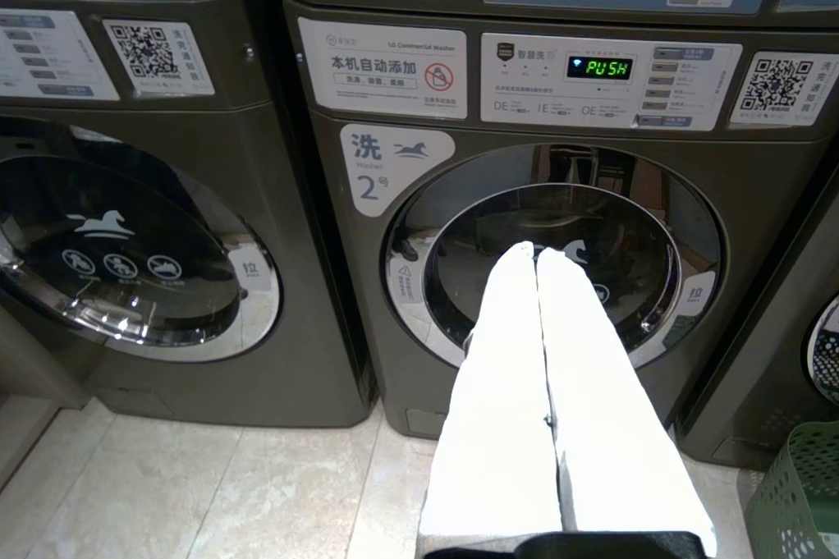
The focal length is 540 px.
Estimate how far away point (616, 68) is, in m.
0.59
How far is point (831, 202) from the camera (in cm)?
73.7
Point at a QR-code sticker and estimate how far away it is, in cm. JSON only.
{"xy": [790, 80], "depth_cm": 60.2}
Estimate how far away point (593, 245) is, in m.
0.82
